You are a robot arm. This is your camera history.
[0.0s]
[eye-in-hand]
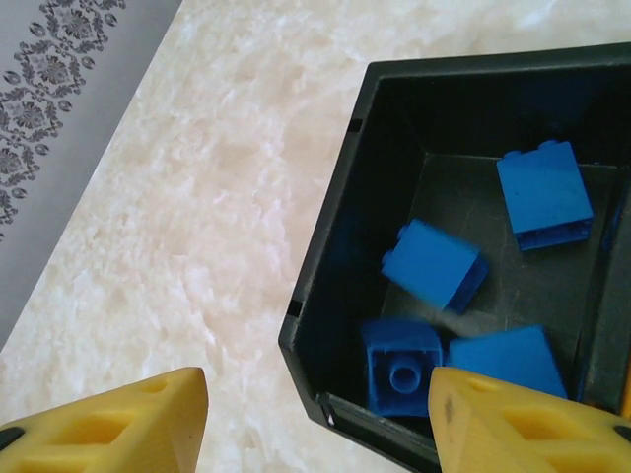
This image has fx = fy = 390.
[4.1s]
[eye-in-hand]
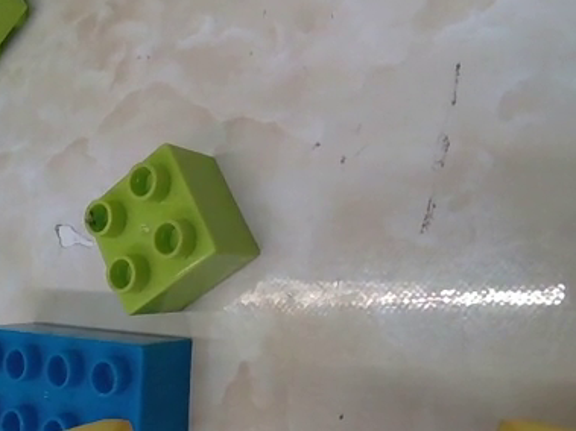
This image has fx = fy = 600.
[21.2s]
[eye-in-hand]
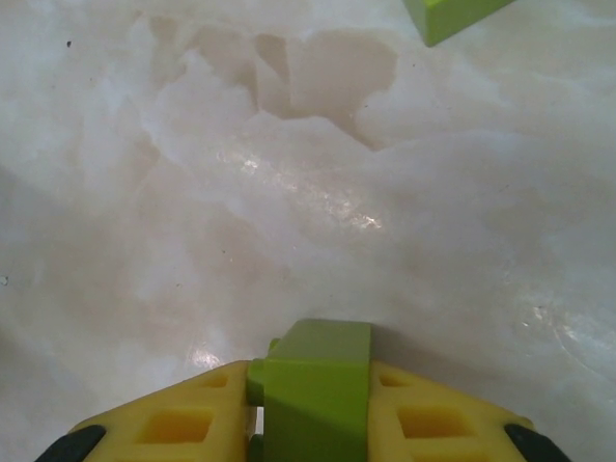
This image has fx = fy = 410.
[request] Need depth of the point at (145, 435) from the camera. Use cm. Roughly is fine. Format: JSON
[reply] {"value_cm": 6}
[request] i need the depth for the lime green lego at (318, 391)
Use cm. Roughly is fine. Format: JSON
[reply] {"value_cm": 7}
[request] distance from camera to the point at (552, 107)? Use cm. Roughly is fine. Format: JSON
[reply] {"value_cm": 9}
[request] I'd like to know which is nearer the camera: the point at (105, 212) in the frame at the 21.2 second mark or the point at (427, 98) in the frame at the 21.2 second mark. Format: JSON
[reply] {"value": "point at (427, 98) in the frame at the 21.2 second mark"}
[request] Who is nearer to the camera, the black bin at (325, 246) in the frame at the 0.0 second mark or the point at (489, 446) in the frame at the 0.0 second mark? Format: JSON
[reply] {"value": "point at (489, 446) in the frame at the 0.0 second mark"}
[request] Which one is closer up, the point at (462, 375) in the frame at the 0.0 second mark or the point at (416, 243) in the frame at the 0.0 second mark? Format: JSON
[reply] {"value": "point at (462, 375) in the frame at the 0.0 second mark"}
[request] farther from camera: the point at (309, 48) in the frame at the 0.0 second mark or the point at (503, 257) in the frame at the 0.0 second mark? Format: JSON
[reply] {"value": "point at (309, 48) in the frame at the 0.0 second mark"}
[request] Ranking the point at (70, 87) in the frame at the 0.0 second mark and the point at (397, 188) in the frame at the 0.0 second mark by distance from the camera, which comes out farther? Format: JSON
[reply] {"value": "point at (70, 87) in the frame at the 0.0 second mark"}
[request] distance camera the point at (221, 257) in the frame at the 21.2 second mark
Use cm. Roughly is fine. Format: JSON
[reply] {"value_cm": 12}
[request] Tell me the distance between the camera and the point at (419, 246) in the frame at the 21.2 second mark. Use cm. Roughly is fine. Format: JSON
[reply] {"value_cm": 10}
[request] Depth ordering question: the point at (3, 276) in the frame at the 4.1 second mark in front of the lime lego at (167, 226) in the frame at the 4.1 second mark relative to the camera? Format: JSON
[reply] {"value": false}
